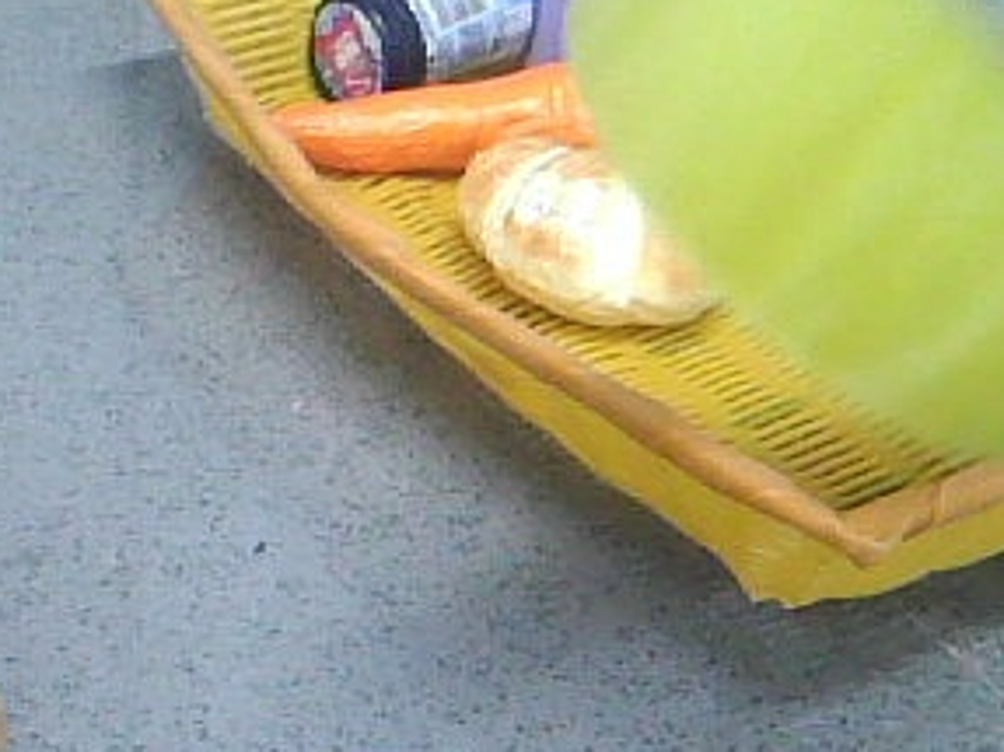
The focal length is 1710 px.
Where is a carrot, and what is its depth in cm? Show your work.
Location: (418, 131)
Opposite edges: (428, 86), (441, 172)
Apparent size = sqrt((441 - 428)^2 + (172 - 86)^2) = 87 px
Physical size: about 3.0 cm
Distance = focal length * physical size / apparent size = 1710 * 3.0 / 87 = 59.0 cm
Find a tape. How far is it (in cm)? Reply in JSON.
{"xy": [977, 194], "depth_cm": 22.8}
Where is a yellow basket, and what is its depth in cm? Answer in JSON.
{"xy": [813, 501], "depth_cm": 38.8}
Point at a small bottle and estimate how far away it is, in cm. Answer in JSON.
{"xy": [442, 19], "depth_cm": 63.3}
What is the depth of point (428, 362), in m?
0.558
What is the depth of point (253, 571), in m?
0.481
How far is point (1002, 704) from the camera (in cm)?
46.3
